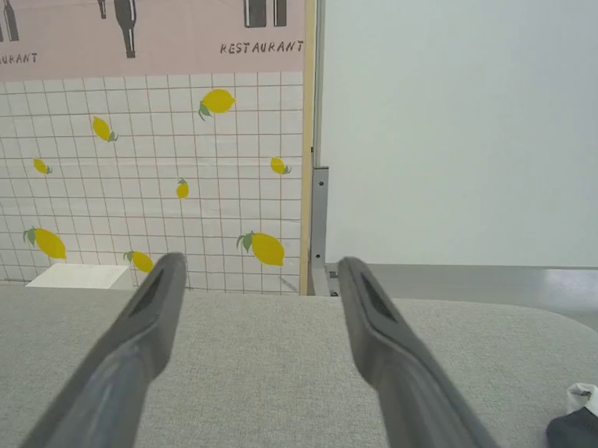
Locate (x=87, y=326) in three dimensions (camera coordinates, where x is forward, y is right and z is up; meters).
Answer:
(0.369, -0.218, -0.107)

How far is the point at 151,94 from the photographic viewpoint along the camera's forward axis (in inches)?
32.70

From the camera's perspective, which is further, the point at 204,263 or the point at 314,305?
the point at 204,263

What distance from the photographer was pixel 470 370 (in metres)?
0.358

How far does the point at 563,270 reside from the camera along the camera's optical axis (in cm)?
116.7

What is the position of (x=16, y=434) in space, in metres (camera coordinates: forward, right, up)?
(0.241, -0.200, -0.150)

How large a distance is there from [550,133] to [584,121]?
7.9 cm

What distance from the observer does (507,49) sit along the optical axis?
95.0 cm

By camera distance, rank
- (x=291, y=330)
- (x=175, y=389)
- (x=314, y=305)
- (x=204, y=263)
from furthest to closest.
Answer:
(x=204, y=263) > (x=314, y=305) > (x=291, y=330) > (x=175, y=389)

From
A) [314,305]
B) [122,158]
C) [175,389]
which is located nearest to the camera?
[175,389]

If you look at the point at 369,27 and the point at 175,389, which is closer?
the point at 175,389

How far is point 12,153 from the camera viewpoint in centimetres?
87.5

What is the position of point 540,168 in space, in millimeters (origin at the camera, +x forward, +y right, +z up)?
(1057, 609, 140)

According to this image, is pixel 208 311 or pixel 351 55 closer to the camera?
pixel 208 311

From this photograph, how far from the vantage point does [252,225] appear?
0.937 m

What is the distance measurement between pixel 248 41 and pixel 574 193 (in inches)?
36.08

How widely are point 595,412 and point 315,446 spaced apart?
8.12 inches

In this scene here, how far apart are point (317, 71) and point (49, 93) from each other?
0.618 meters

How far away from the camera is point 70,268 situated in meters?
0.963

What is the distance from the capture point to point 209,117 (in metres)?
0.848

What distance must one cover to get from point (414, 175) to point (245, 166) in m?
0.459

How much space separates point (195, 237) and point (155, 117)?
306 millimetres

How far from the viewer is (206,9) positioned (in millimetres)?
775
